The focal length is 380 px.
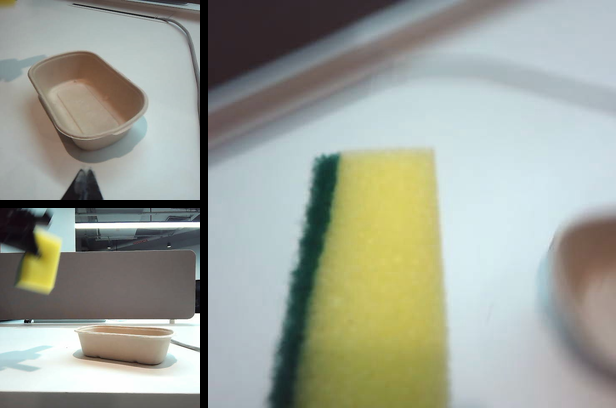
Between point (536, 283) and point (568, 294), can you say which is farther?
point (536, 283)

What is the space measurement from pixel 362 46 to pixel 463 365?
1.684 feet

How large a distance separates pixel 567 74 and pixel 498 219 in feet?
0.739

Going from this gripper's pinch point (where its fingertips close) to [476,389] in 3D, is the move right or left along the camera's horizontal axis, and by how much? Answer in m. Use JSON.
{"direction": "right", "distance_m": 0.053}

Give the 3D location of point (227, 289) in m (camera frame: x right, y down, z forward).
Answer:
(-0.174, 0.081, 0.363)

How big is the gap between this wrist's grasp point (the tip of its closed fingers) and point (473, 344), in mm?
200

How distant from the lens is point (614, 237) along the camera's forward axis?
0.873 feet

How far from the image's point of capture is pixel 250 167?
47.8cm

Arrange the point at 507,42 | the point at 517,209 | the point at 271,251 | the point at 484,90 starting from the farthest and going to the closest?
the point at 507,42 > the point at 484,90 > the point at 271,251 > the point at 517,209

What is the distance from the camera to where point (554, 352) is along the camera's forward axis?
262 mm

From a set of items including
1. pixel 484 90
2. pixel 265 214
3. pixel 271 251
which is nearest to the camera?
pixel 271 251

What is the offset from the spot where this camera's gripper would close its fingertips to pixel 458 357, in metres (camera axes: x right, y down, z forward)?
(0.044, 0.070, 0.180)

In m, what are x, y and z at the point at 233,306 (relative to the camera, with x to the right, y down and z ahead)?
(-0.162, 0.093, 0.349)

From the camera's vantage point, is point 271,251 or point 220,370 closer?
point 220,370

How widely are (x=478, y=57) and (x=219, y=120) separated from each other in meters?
0.383

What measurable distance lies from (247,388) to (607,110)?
41.8 centimetres

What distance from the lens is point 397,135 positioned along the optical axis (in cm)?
45.3

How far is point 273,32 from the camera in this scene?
1.744ft

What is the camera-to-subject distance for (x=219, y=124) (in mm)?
560

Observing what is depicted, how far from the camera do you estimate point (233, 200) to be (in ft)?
1.458

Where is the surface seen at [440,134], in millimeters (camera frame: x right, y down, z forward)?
(32, -78, 435)

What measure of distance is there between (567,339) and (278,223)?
29.1 cm

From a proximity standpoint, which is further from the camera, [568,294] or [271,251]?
[271,251]

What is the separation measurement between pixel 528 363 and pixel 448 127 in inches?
10.48

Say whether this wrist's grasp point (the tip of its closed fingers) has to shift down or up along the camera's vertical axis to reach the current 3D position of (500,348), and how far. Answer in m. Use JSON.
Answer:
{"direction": "down", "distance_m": 0.063}

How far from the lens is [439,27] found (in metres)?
0.601

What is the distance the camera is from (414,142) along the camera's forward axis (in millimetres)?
438
